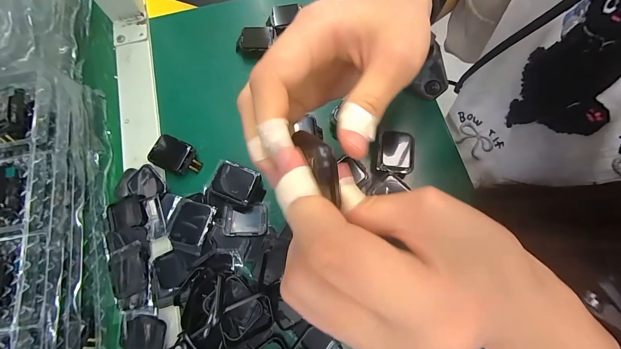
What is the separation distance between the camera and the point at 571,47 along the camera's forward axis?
16.9 centimetres

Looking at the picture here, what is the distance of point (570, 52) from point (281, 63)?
0.607 feet

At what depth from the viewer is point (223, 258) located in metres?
0.242

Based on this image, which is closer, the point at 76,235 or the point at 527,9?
the point at 527,9

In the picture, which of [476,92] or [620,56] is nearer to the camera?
[620,56]

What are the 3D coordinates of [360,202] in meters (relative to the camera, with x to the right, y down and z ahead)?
(0.023, 0.013, 0.126)

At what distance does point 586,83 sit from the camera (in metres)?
0.161

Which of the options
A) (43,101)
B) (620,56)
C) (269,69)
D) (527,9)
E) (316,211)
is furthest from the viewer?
(43,101)

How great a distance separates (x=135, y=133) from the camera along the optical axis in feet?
0.954

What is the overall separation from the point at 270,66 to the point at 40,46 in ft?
1.041

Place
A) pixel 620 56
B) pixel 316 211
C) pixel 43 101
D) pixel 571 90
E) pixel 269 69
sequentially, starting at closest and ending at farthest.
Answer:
1. pixel 316 211
2. pixel 269 69
3. pixel 620 56
4. pixel 571 90
5. pixel 43 101

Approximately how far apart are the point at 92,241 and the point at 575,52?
1.360 feet

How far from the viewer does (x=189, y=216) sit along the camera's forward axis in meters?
0.250

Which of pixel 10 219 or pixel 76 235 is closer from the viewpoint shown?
pixel 10 219

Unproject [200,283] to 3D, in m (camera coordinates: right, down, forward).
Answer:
(-0.094, 0.094, 0.232)

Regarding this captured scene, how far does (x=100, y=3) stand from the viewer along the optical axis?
306 mm

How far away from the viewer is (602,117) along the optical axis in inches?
6.15

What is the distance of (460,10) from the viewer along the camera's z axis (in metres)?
0.278

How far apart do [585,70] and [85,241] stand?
0.417m

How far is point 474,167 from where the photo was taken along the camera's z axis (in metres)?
0.296

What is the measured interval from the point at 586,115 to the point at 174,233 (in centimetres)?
31.1

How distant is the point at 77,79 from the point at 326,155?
13.93 inches

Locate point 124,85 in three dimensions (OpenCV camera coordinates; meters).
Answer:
(-0.216, -0.104, 0.315)
